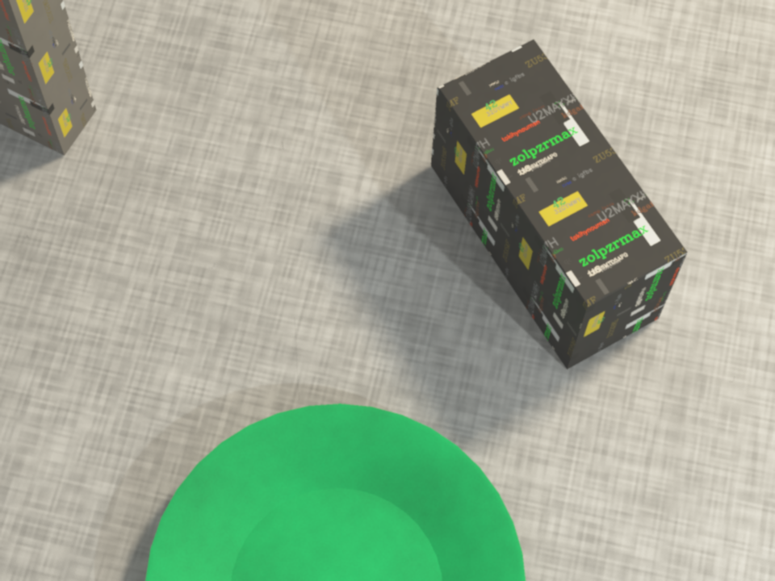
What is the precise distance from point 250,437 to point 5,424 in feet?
0.476

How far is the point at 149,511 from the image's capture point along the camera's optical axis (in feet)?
2.968

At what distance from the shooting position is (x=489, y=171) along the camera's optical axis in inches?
35.24

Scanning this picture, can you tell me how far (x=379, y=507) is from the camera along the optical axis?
0.903 metres

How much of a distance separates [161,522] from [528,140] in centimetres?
29.2

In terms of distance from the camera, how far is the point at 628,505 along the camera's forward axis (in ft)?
2.985

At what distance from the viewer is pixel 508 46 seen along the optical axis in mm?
1031

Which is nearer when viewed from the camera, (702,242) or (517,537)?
(517,537)

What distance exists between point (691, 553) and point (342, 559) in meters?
0.195

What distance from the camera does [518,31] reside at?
103.5 cm

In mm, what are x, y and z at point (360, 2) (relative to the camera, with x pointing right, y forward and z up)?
(-18, 1042, 187)

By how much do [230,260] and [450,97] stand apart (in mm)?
170

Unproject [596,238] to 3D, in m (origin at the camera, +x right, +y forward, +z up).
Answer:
(0.114, 0.871, 0.028)

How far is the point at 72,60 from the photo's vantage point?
3.088 feet

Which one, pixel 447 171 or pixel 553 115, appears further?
pixel 447 171

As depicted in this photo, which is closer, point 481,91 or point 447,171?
point 481,91

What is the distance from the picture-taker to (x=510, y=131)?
89.7cm

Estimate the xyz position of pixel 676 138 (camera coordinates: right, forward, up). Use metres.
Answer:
(0.180, 1.005, 0.095)

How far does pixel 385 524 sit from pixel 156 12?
371mm

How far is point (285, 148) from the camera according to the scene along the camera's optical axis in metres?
0.999

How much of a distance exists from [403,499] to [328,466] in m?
0.046
